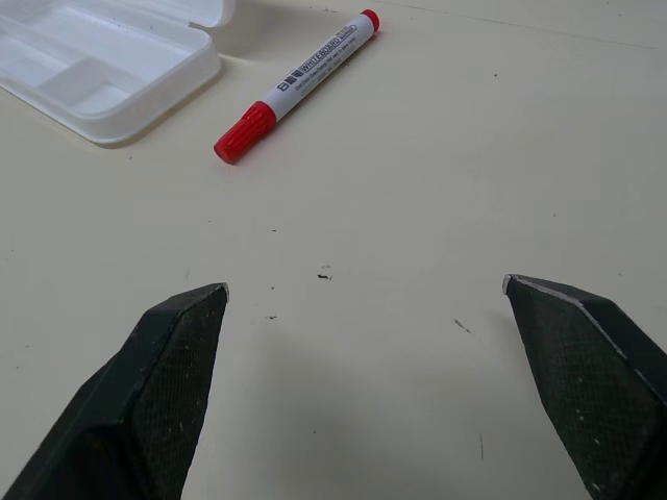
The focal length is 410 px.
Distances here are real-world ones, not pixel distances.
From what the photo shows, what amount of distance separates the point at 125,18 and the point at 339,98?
0.157m

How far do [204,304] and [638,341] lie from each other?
79 mm

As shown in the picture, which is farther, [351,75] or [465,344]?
[351,75]

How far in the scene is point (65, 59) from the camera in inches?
9.72

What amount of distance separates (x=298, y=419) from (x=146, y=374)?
0.062 meters

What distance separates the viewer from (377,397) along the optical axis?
119mm

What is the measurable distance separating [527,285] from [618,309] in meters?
0.022

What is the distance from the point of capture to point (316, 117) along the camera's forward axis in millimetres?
208

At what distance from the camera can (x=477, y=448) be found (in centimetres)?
10.3

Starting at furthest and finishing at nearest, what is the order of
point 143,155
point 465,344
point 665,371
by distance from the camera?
point 143,155
point 465,344
point 665,371

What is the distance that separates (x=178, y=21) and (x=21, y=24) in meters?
0.129

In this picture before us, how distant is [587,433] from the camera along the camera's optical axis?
71 mm

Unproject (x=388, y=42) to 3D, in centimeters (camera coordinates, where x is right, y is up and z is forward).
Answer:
(3.5, 12.2, 23.9)

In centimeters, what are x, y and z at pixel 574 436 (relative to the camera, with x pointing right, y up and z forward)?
(4.5, -3.4, 7.4)

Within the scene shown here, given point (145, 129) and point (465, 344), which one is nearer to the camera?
point (465, 344)

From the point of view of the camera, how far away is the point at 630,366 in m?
0.062

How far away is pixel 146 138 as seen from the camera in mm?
214

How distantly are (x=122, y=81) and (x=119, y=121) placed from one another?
37mm

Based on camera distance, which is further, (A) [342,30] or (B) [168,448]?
(A) [342,30]

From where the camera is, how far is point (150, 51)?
0.797 feet

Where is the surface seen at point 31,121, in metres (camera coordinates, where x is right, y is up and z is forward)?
(-0.170, 0.074, 0.234)

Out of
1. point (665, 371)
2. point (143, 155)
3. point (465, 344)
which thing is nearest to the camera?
point (665, 371)

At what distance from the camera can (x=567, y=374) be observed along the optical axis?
0.077m
